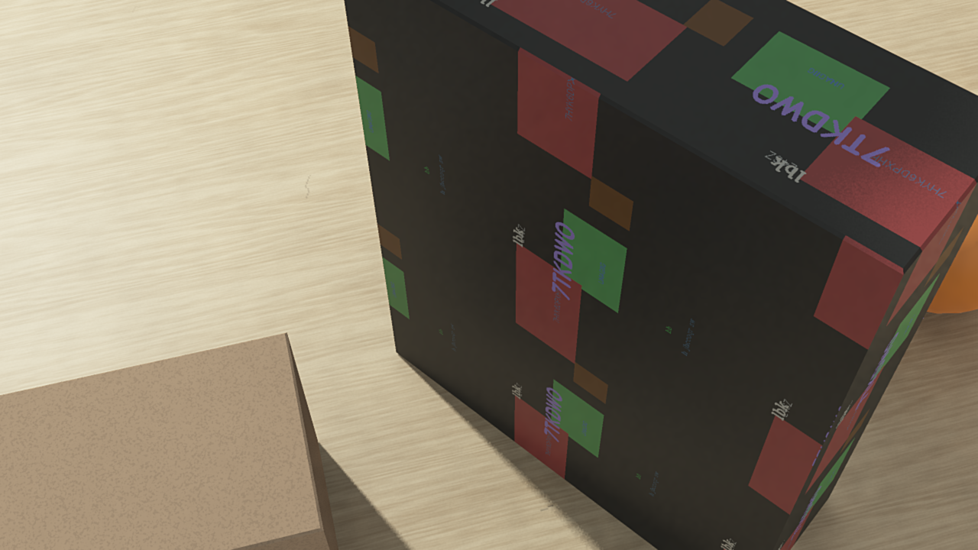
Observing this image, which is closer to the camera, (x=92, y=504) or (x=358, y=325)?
(x=92, y=504)

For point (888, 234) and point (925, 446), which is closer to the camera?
point (888, 234)

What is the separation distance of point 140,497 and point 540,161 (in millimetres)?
161

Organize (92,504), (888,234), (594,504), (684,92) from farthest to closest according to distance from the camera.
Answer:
(594,504), (92,504), (684,92), (888,234)

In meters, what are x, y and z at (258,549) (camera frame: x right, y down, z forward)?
(-0.069, 0.082, 0.342)

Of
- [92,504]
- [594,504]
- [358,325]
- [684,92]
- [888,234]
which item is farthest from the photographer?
[358,325]

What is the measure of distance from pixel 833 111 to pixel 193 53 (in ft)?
1.287

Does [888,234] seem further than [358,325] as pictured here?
No

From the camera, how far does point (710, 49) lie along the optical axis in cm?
27.9

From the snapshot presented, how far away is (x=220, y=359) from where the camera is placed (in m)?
0.378

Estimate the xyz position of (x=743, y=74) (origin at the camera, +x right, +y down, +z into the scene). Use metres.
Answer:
(0.061, -0.048, 0.274)

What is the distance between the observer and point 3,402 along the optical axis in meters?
0.369

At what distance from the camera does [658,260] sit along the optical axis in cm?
29.8

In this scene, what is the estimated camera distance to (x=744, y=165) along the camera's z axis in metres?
0.257

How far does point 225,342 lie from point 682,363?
22.3cm

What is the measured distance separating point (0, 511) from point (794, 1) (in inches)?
17.59

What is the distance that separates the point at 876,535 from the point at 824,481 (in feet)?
0.225

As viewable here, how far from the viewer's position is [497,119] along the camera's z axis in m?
0.306

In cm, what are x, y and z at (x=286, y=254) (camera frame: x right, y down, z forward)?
(-8.9, -0.9, 50.1)

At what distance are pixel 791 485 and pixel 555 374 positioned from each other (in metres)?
0.090

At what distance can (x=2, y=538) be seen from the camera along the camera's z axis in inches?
13.46

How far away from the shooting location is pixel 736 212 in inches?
10.38

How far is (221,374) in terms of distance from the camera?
1.228 feet
